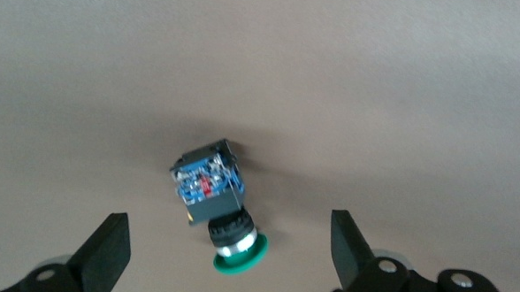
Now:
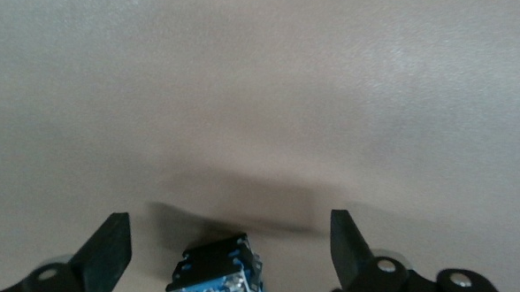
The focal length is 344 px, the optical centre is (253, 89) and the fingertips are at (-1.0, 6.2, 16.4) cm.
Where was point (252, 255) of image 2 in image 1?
[229, 152]
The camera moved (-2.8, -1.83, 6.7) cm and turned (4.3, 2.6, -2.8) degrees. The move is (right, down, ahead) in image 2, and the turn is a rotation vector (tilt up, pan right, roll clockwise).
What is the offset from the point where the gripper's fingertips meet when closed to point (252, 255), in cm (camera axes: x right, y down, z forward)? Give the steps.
Same point in image 1: (229, 152)
Lens distortion: small
Corrected for the turn = (229, 152) rotated by (-4.3, -2.6, 2.8) degrees = (209, 178)
Disparity in y = 178 - 255 = -77 px
Pixels from centre = 178 - 89 = 89 px
Depth = (focal length * move down - pixels from centre * move ahead) / disparity = (344 * (-1.83) - 89 * 6.7) / (-77) = (-629.52 - 596.3) / (-77) = -1225.82 / (-77) = 15.9 cm
Right of the camera = (x - centre x) * depth / focal length = (252 - 253) * 15.9 / 344 = 0.0 cm
Down from the camera = (y - centre y) * depth / focal length = (255 - 89) * 15.9 / 344 = 7.7 cm
Offset = (right, down, depth) - fingertips = (0.0, 7.7, 15.9) - (-1.0, 6.2, 16.4) = (1.0, 1.5, -0.5) cm
If I closed now, would that point be between the fingertips? maybe
